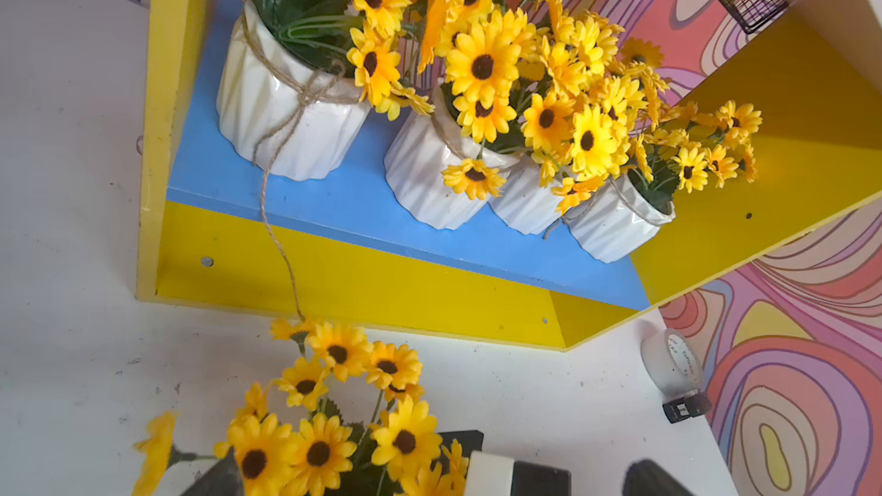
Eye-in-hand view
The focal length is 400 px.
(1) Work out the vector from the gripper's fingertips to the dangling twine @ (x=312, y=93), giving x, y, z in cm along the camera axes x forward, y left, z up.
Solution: (12.5, 6.6, 13.6)
